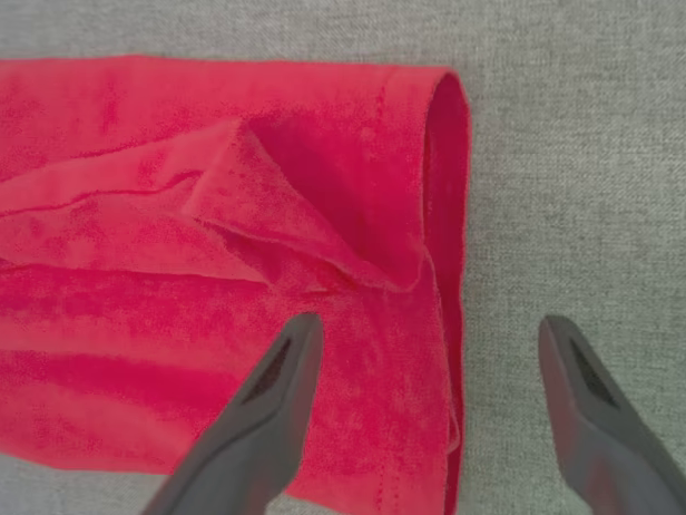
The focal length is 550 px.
point 321,158/point 235,362 closer to camera ... Point 321,158
point 473,201/point 72,453 closer to camera ... Point 473,201
point 0,425/point 569,280 closer to camera ... Point 569,280
point 18,352 distance from lens ... 196mm
3D distance between point 0,425 and point 72,453 ... 28mm
straight-line distance point 473,201 to point 235,362 ... 81mm
